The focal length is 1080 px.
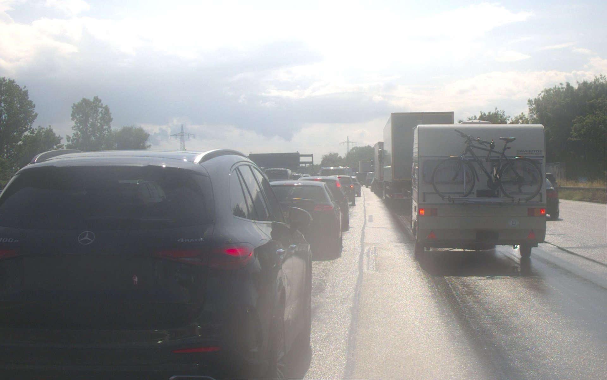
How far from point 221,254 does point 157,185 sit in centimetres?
48

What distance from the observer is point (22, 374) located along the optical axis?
5359mm

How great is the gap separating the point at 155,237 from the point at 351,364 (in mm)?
3665

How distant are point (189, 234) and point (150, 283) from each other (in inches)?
12.3

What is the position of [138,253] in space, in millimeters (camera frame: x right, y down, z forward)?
(-807, 333, 5368)

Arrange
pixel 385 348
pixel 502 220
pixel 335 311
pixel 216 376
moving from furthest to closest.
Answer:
pixel 502 220 > pixel 335 311 > pixel 385 348 > pixel 216 376

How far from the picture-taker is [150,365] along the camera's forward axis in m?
5.36

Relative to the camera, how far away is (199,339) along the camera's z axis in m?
5.38

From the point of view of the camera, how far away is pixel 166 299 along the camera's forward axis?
5.39 m

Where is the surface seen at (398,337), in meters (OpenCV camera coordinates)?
(0.91, 1.40, 10.07)

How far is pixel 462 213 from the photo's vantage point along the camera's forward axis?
17830 millimetres

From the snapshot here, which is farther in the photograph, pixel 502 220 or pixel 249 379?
pixel 502 220

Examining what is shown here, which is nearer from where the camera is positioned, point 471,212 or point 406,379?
point 406,379

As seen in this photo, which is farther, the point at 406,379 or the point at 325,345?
the point at 325,345

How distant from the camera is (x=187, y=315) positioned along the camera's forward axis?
5.42 meters

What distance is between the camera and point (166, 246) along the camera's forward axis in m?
5.50

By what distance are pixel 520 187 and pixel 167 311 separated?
1319 centimetres

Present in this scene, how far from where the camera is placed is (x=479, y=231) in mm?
17985

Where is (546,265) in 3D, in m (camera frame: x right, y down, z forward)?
(4.03, 1.29, 17.84)

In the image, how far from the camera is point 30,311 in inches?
214

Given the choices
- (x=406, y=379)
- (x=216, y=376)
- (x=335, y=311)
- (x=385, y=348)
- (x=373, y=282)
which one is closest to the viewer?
(x=216, y=376)

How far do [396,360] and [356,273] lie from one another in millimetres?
7902

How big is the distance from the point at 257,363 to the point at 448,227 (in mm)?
12671
